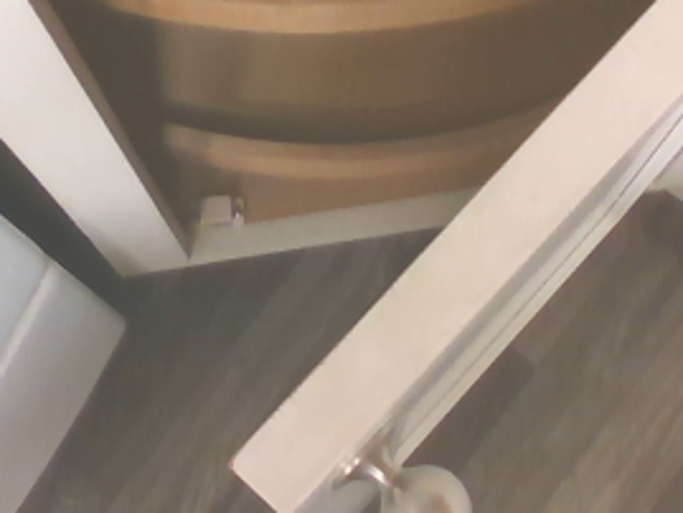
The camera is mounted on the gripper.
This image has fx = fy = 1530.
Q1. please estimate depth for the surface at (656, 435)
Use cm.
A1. Along the camera's viewing axis, the surface at (656, 435) is 116.2 cm out.

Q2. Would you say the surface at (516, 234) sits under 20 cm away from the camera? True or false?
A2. False

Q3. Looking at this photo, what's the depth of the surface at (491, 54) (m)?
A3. In this image, the depth of the surface at (491, 54) is roughly 1.046 m.

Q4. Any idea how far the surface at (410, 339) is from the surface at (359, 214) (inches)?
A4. The estimated distance from the surface at (359, 214) to the surface at (410, 339) is 29.6 in.

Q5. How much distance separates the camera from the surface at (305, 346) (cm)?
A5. Relative to the camera, the surface at (305, 346) sits at a depth of 117.9 cm.

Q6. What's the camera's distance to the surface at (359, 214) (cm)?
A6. The depth of the surface at (359, 214) is 111.2 cm.

